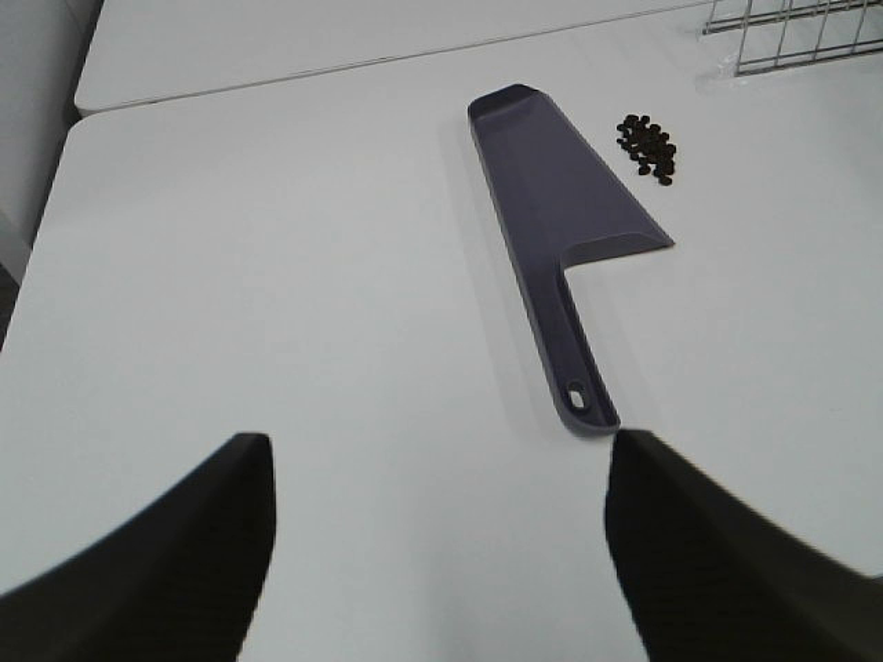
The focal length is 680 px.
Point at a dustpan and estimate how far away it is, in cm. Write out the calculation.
Pixel: (559, 229)
Edge pixels: (516, 274), (661, 229)
Span in the image = sqrt((661 - 516)^2 + (274 - 229)^2) = 152 px
Actual span ≈ 11.5 cm
Depth = focal length * actual span / span in the image = 680 * 11.5 / 152 = 51.4 cm
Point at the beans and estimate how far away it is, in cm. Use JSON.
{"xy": [647, 146], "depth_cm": 56.9}
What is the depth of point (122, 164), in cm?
62.0
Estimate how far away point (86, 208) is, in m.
0.583
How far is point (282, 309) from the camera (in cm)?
49.0
